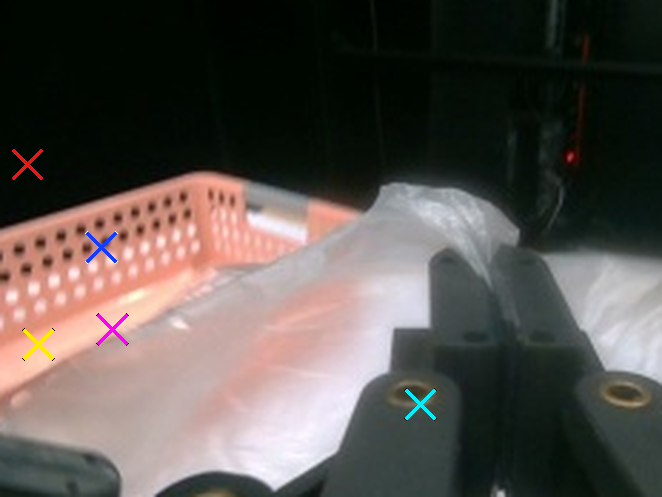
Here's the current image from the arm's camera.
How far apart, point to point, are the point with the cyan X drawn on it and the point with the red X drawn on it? 1.224 meters
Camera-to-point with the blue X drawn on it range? 0.531 meters
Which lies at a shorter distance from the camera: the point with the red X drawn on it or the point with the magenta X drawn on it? the point with the magenta X drawn on it
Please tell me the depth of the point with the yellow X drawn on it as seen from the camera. 0.493 meters
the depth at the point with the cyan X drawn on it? 0.069 meters
